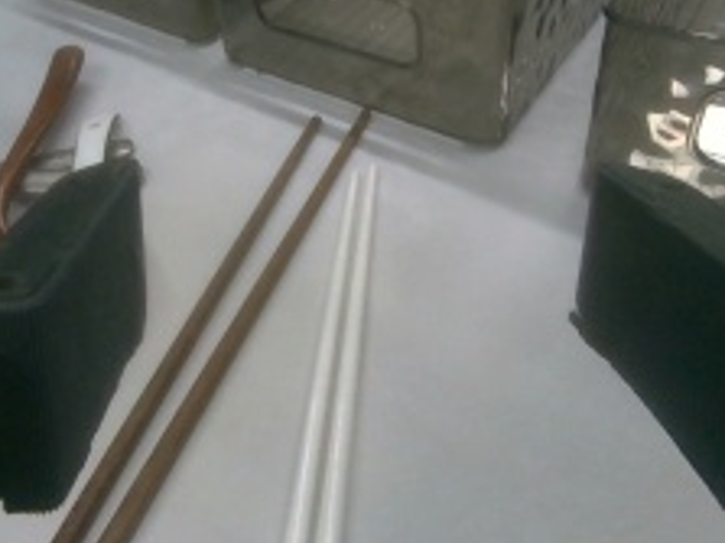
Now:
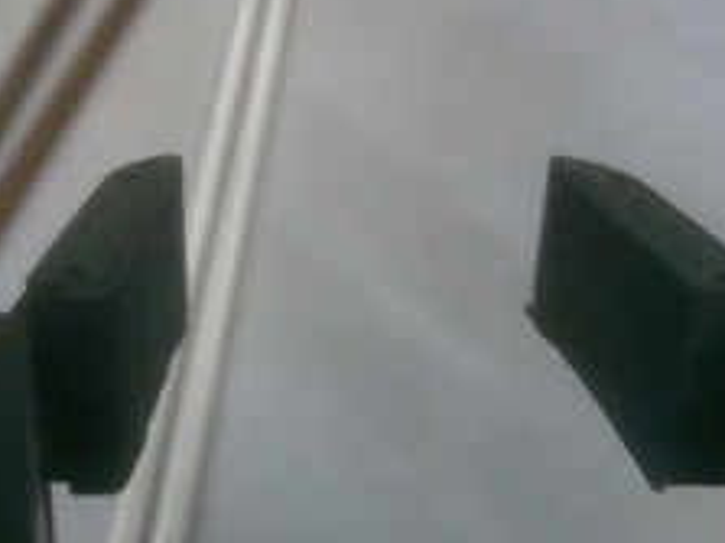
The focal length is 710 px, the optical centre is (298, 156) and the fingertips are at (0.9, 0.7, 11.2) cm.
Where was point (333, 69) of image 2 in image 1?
[401, 378]
